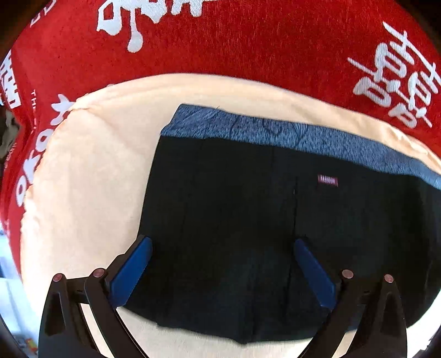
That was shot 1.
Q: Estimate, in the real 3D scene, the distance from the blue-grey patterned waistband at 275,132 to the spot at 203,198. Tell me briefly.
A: I'd say 8.9 centimeters.
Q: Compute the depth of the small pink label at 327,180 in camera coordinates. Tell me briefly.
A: Estimated at 12.8 centimeters.
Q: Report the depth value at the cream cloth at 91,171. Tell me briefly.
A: About 15.6 centimeters from the camera.
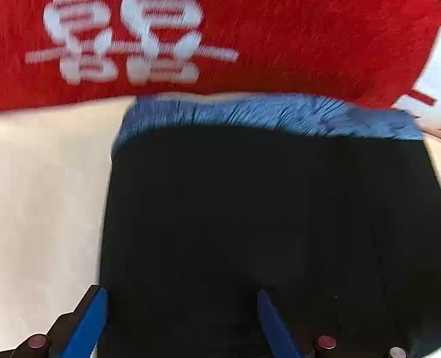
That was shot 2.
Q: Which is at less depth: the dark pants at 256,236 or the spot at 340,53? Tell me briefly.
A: I'd say the dark pants at 256,236.
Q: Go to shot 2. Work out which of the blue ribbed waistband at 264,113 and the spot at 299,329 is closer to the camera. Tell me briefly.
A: That's the spot at 299,329.
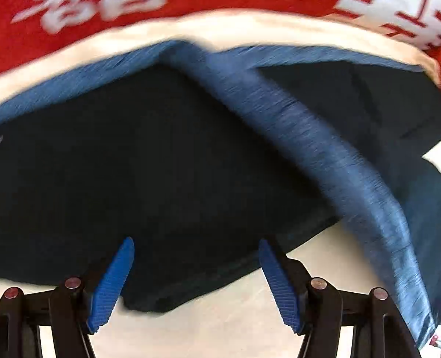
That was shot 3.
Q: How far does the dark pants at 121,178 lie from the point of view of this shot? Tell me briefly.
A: It's about 15.3 centimeters away.
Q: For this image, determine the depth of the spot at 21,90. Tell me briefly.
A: I'd estimate 15.8 centimeters.
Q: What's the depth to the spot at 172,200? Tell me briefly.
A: I'd estimate 15.3 centimeters.
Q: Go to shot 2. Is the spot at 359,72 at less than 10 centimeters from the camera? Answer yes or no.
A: no
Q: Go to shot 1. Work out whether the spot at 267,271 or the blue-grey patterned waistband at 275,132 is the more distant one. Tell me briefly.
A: That's the blue-grey patterned waistband at 275,132.
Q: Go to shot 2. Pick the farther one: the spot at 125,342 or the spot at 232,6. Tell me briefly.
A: Probably the spot at 232,6.
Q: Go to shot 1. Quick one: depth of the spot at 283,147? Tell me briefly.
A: Roughly 14.1 centimeters.
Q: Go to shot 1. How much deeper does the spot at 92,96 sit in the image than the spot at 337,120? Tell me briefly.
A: The gap is 4.3 centimeters.
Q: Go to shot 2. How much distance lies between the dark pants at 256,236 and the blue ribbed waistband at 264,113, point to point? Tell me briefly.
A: Around 8.3 centimeters, point to point.
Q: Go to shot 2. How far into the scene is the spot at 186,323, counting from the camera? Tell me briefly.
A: The depth is 10.2 centimeters.
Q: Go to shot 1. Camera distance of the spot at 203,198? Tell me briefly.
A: Close to 13.0 centimeters.
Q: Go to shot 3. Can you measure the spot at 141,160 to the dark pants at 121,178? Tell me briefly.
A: 2.0 centimeters
